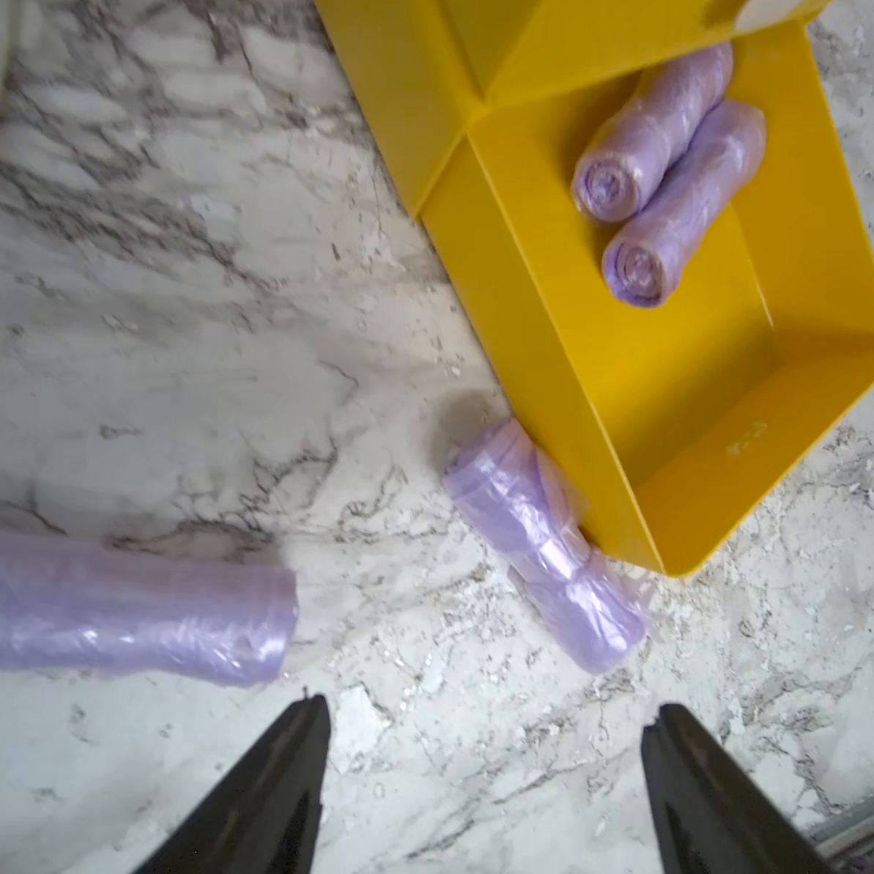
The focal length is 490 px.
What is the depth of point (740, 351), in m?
0.275
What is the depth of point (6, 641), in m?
0.129
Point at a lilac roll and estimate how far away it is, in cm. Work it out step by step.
Location: (643, 139)
Edge pixels: (624, 105), (685, 150)
Span in the image = √((685 - 624)² + (150 - 105)²) = 76 px
True span ≈ 3.4 cm
Depth = focal length × true span / span in the image = 490 × 3.4 / 76 = 21.9 cm
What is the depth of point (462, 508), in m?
0.197
